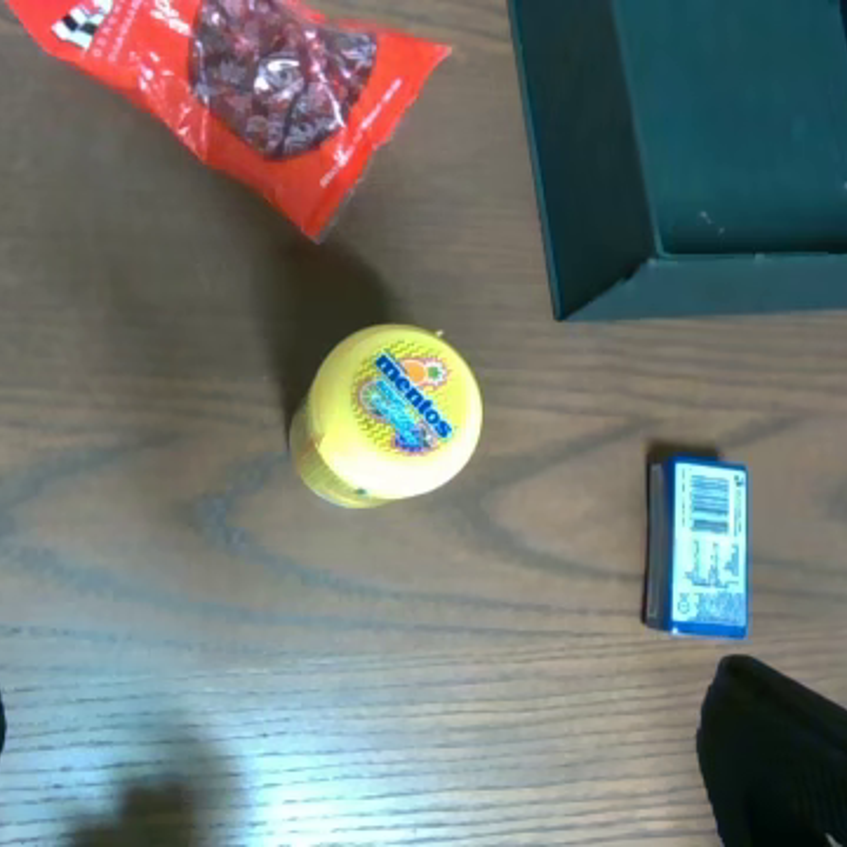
**Question:** To get the red snack packet over to the small blue box at pixel x=697, y=485, would it have to go right or left in the image?
A: right B: left
**Answer:** A

**Question:** Should the gripper go down or up in the frame to widen its gap from the red snack packet?
A: up B: down
**Answer:** B

**Question:** For reaching the red snack packet, does the small blue box at pixel x=697, y=485 go up or down in the picture?
A: down B: up
**Answer:** B

